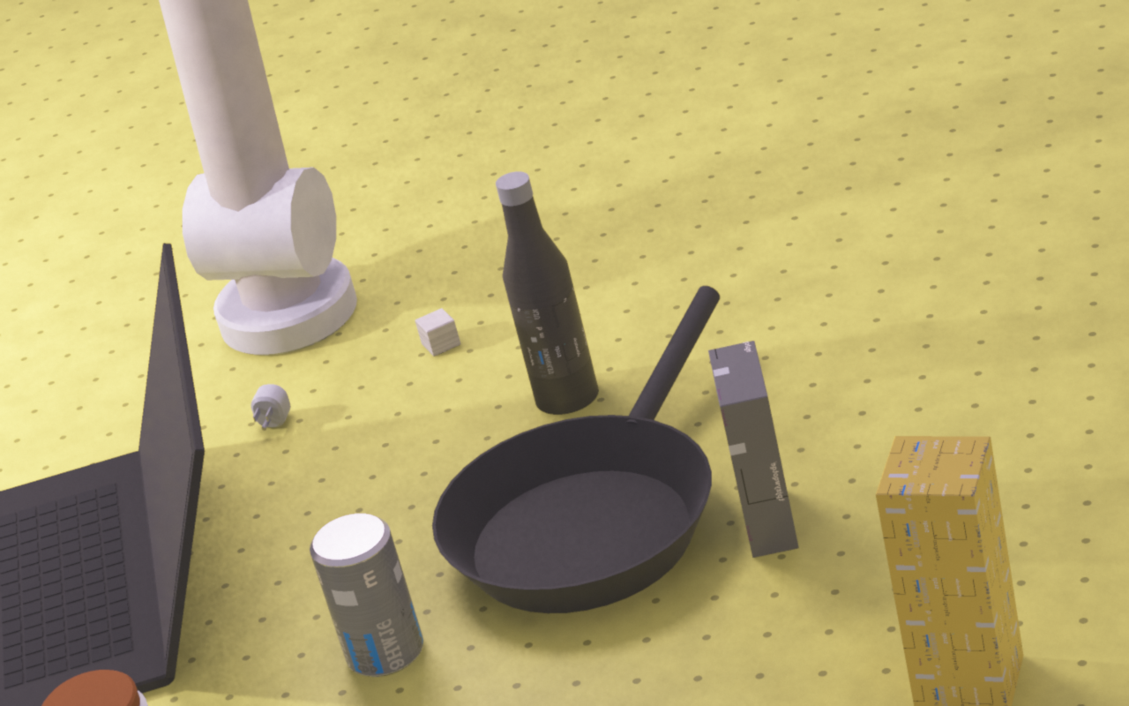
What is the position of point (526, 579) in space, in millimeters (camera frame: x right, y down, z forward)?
(-32, 189, 2175)

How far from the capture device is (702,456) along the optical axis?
7.211 feet

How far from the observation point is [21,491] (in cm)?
243.9

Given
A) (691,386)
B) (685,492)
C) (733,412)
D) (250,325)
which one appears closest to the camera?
(733,412)

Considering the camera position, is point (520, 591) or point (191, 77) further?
point (191, 77)

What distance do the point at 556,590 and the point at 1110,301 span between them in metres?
0.606

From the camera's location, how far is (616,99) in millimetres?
2880

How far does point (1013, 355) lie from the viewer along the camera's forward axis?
7.564 feet

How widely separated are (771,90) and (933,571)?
3.475 feet

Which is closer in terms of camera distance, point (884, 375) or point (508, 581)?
point (508, 581)

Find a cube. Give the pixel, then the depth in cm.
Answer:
(437,332), 249.8 cm

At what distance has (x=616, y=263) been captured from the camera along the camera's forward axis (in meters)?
2.583

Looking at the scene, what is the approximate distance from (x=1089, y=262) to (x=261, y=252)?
2.579 feet

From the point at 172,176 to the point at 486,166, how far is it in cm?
38.6

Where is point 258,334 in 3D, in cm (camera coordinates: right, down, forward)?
(-30.0, -1.8, 255.9)

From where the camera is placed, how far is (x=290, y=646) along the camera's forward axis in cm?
217.3

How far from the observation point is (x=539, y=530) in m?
2.229

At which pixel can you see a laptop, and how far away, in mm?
[108,541], 2338 mm

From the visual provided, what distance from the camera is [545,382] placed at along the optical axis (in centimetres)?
236.2
